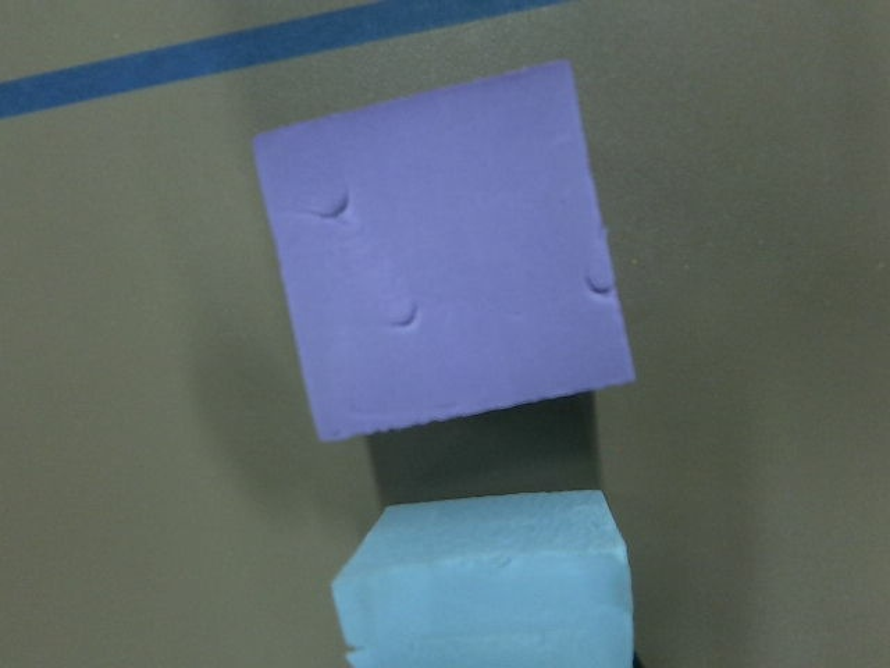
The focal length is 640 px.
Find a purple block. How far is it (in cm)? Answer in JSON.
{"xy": [440, 233], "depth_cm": 11.9}
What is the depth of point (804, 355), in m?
0.17
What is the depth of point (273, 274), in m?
0.18
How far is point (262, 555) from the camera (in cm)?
19.1
